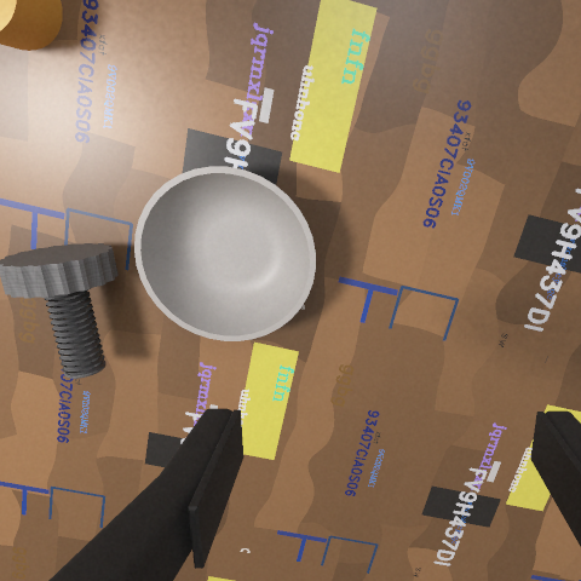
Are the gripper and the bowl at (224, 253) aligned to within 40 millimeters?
No

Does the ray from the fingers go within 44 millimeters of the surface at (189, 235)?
No

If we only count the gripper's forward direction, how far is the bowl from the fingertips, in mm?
It's 134 millimeters.

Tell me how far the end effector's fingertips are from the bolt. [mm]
I'd put it at 183 millimeters.

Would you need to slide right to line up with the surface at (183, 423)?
No

